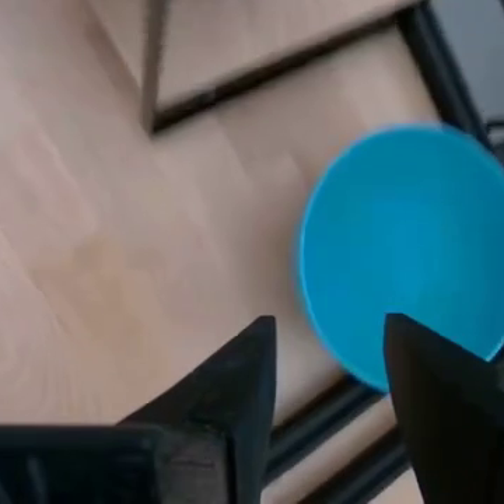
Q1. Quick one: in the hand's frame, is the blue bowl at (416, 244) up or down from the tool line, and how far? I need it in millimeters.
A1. down by 40 millimeters

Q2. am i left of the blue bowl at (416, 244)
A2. yes

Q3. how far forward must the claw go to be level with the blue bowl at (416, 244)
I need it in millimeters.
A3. 183 millimeters

